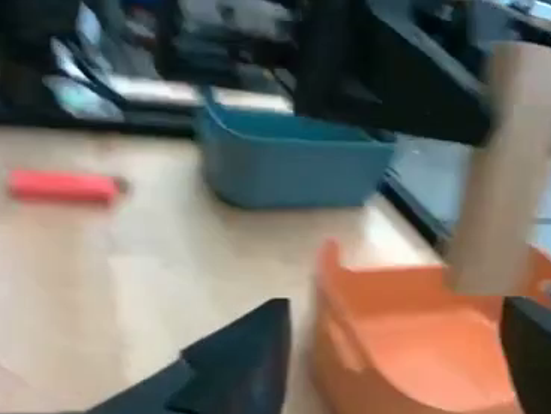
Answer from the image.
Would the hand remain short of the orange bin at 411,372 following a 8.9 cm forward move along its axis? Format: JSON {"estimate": true}
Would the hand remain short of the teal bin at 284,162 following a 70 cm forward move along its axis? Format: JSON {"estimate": false}
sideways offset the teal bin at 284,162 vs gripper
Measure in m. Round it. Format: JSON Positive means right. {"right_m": -0.07}
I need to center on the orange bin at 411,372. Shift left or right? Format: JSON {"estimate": "right"}
